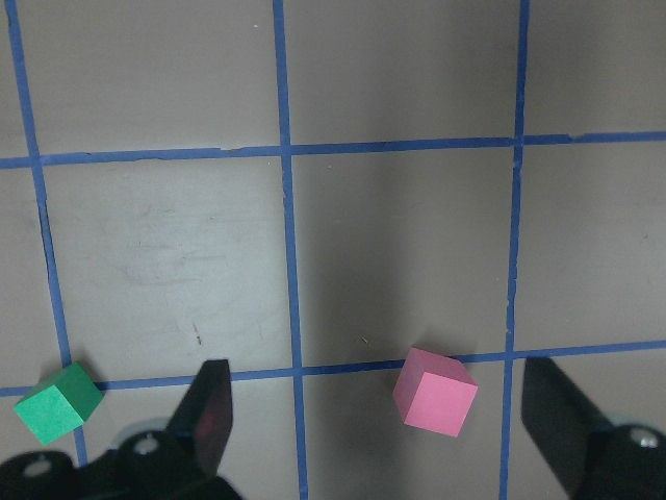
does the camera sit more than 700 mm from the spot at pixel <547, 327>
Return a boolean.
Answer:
false
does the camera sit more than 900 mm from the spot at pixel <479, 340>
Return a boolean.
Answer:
false
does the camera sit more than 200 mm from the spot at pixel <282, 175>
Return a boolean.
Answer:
true
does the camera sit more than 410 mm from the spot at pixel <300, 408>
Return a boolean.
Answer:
true
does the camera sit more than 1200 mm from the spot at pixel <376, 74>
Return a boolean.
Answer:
false
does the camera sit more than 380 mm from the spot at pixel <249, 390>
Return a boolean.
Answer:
true
